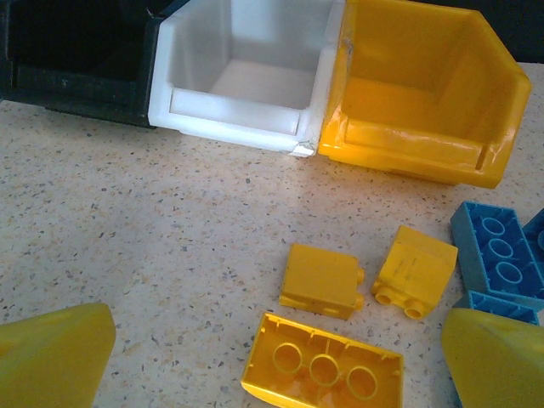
Q: From this vantage point, how far off is pixel (472, 85), in m? Answer in JSON.
A: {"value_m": 0.261}
Q: Tell me the distance between the camera and pixel (427, 349). Answer in m. Answer in JSON.
A: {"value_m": 0.167}
Q: Nearer to camera: pixel (172, 115), or pixel (361, 58)? Answer in JSON.
A: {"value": "pixel (172, 115)"}
